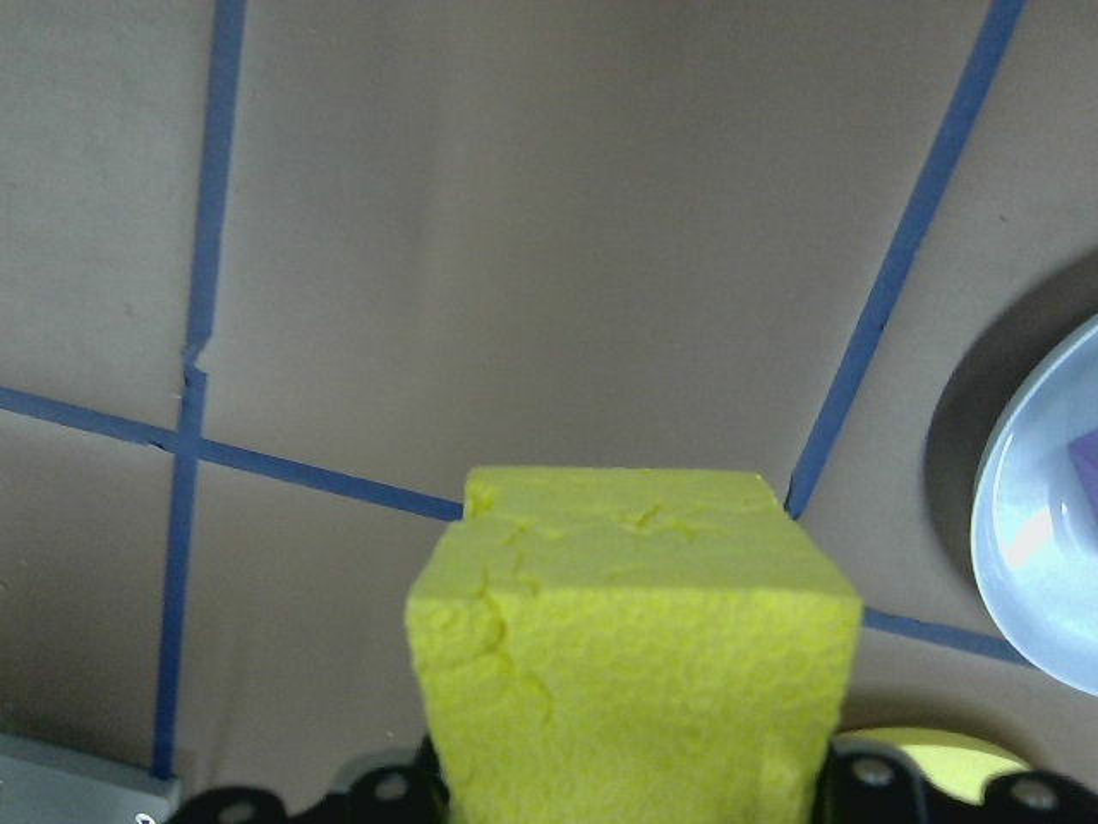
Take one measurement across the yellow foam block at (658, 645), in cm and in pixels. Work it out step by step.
Actual size ≈ 6.1 cm
Edge pixels: (409, 645), (855, 645)
Size in pixels = 855 - 409 = 446 px
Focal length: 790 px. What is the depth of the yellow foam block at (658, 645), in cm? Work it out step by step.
Depth = focal length × actual size / size in pixels = 790 × 6.1 / 446 = 10.8 cm
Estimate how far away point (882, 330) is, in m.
0.286
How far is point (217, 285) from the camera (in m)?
0.299
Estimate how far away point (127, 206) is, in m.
0.290
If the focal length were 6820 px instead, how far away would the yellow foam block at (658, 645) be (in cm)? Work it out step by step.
Depth = focal length × actual size / size in pixels = 6820 × 6.1 / 446 = 93.3 cm
